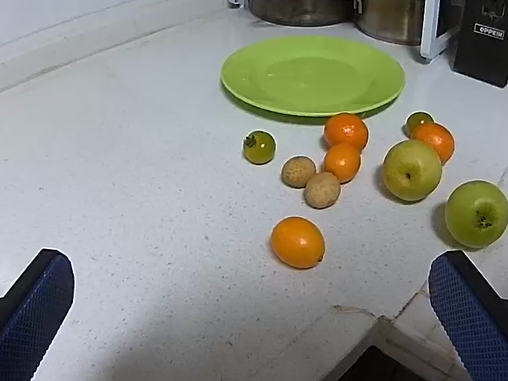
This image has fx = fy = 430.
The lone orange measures 0.040 meters across.
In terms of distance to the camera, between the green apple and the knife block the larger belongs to the knife block.
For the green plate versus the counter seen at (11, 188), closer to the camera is the counter.
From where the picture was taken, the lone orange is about 0.280 meters away.
